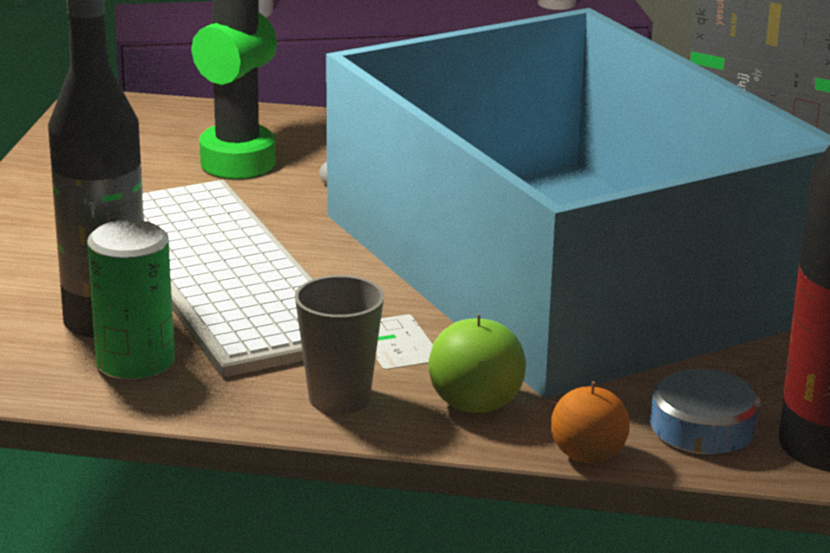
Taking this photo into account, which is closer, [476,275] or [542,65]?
[476,275]

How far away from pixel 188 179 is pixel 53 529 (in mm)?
936

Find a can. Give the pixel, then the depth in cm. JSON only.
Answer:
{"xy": [705, 412], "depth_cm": 147.7}

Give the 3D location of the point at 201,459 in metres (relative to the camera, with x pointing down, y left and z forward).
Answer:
(0.146, 0.170, 1.505)

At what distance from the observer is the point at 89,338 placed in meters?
1.639

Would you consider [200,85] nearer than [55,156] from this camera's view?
No

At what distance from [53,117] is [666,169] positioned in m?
0.612

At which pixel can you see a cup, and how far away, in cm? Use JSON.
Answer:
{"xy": [339, 340], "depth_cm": 149.2}

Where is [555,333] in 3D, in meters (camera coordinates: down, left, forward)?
(0.046, -0.114, 1.535)

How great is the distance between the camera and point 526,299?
5.088 feet

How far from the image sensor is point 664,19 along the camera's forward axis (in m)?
4.300

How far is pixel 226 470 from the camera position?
1.506 metres

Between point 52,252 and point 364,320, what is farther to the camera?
point 52,252

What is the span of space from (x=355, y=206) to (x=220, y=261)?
14.9 centimetres

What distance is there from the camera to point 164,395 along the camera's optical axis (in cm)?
155.5

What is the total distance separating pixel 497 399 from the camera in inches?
59.41

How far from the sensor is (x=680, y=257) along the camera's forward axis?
1570mm

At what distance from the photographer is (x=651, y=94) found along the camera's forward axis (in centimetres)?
184.0

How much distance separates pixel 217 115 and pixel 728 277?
59.7cm
